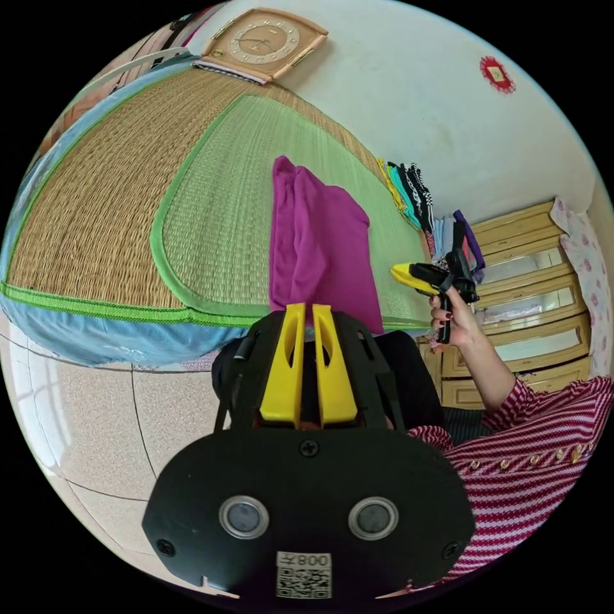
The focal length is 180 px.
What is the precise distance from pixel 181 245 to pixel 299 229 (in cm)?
22.6

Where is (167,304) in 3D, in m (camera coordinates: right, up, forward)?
(-0.196, 0.013, 0.202)

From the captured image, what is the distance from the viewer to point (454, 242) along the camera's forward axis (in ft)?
4.574

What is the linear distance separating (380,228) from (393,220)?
284 millimetres

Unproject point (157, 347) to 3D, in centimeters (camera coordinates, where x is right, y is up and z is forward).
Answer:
(-25.8, -5.8, 23.5)

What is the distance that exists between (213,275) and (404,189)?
1.350 metres

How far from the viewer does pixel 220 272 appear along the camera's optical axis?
0.853 feet

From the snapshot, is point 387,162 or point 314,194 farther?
point 387,162

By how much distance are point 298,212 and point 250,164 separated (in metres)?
0.189

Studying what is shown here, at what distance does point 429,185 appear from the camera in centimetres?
122.2

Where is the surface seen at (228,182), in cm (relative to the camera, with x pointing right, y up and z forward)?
(-17.1, 27.4, 29.5)

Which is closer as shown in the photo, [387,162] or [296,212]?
[296,212]

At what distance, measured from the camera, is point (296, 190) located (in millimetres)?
370

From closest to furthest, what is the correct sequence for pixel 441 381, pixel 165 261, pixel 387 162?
pixel 165 261
pixel 387 162
pixel 441 381

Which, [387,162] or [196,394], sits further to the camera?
[387,162]

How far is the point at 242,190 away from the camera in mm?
314

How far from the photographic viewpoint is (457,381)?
5.519 ft

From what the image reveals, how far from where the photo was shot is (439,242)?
1437 millimetres

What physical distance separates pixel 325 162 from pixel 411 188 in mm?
787

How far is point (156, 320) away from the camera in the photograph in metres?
0.188

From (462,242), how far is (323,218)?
188.0 cm

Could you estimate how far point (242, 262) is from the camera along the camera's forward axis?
0.286m

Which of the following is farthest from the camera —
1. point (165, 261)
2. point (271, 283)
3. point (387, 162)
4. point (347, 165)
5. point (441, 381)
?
point (441, 381)
